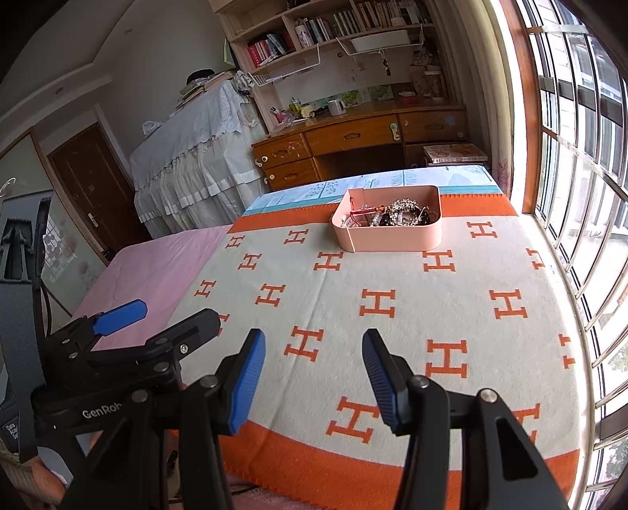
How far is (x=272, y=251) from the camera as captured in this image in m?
0.486

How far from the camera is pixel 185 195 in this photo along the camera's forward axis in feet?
5.278

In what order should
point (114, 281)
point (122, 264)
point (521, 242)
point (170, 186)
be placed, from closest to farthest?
point (521, 242) < point (114, 281) < point (122, 264) < point (170, 186)

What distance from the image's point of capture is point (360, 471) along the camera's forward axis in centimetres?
15.7

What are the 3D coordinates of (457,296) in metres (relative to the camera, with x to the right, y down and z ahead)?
(0.181, 0.050, 0.267)

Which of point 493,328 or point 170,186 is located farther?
point 170,186

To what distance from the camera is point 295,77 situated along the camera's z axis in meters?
1.415

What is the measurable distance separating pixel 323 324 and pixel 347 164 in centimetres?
138.7

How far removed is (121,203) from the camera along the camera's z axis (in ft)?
8.384

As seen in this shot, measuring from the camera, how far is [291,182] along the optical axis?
144.6cm

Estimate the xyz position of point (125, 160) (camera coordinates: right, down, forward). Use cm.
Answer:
(-256.7, -134.6, 242.2)

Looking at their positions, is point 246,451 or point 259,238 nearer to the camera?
point 246,451

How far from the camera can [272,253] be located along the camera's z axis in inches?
18.81

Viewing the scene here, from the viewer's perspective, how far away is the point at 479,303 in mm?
246

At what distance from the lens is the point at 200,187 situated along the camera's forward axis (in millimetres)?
1534

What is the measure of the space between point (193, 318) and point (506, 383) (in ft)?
0.938

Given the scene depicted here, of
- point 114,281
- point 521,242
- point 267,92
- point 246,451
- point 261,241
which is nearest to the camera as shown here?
point 246,451

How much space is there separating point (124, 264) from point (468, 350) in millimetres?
1783

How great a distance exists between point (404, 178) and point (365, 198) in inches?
6.44

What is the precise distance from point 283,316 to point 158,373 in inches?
10.68

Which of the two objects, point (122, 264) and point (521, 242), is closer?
point (521, 242)

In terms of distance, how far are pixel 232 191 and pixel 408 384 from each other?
5.276 ft

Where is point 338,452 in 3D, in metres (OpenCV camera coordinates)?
(0.025, 0.192, 0.180)
